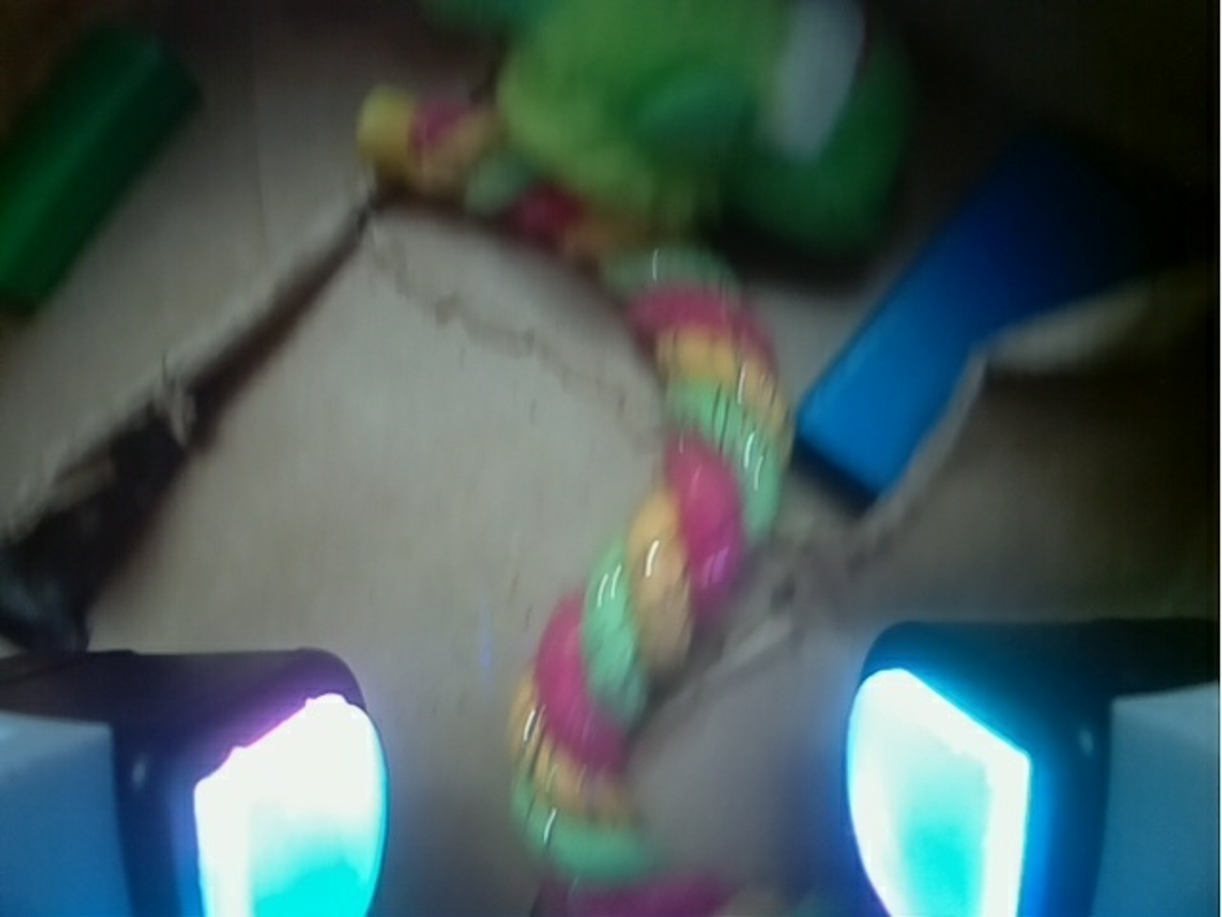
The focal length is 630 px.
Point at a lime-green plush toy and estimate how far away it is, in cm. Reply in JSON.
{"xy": [684, 113], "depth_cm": 7.6}
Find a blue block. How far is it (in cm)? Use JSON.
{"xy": [1045, 237], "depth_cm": 9.3}
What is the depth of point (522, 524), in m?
0.11
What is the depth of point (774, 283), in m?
0.11
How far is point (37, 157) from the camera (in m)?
0.12
